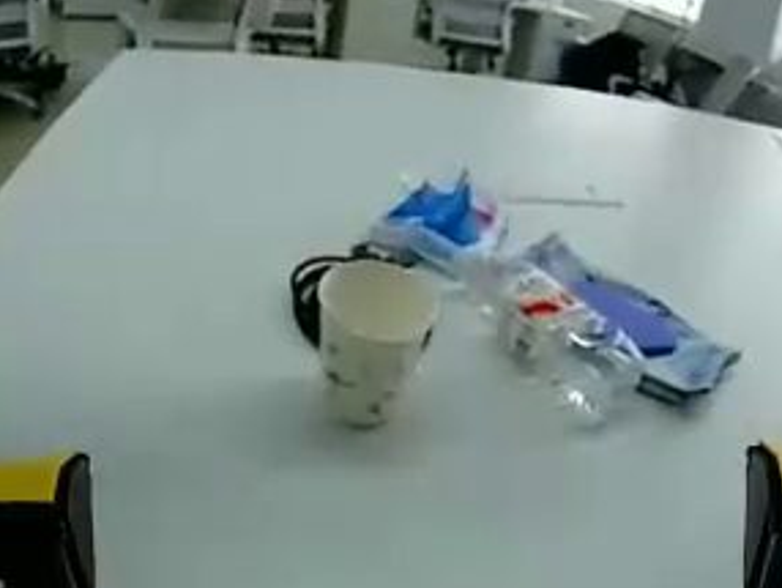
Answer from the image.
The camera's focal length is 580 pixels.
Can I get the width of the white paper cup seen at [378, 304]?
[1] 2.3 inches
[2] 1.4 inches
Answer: [1]
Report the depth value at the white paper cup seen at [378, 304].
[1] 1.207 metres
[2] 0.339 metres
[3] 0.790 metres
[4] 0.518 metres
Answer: [2]
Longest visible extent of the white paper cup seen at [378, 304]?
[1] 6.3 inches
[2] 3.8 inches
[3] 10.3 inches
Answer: [2]
